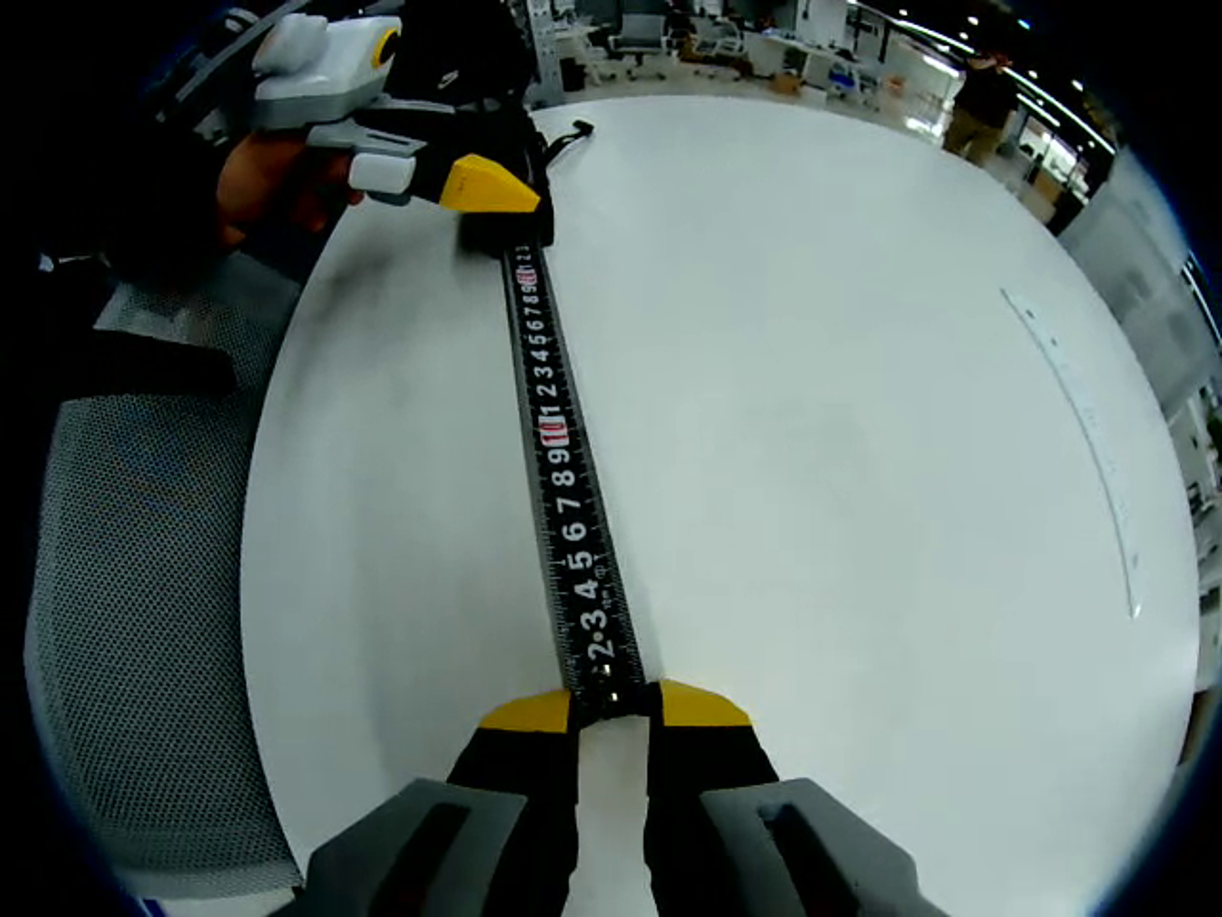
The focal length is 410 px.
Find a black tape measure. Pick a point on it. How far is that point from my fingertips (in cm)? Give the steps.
Where the fingertips would meet: at (627, 672), depth ≈ 12.5 cm
Black tape measure: at (596, 640), depth ≈ 11.2 cm
Forward = object depth - fingertip depth = 11.2 - 12.5 = -1.3 cm
Right of the fingertips ≈ -1.0 cm
Down from the fingertips ≈ -1.7 cm
Straight-line distance = √(forward² + right² + down²) = √((-1.3)² + (-1.0)² + (-1.7)²) = 2.4 cm
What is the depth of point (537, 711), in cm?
8.7
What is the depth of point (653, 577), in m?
0.14
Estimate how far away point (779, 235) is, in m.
0.20
